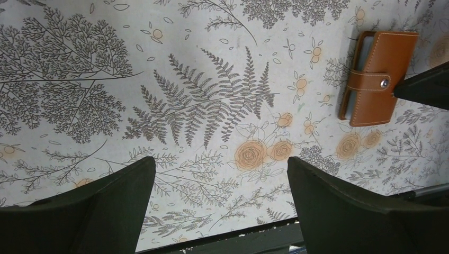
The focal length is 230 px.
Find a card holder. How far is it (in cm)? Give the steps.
Position in the image: (368, 103)
Edges: (360, 126), (390, 31)
Apparent size = √((390 − 360)² + (126 − 31)²) = 100 px
Actual size ≈ 10.7 cm
Depth = focal length × actual size / apparent size = 230 × 10.7 / 100 = 24.6 cm
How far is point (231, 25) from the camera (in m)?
0.20
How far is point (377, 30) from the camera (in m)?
0.25
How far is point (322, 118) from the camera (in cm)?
27.8
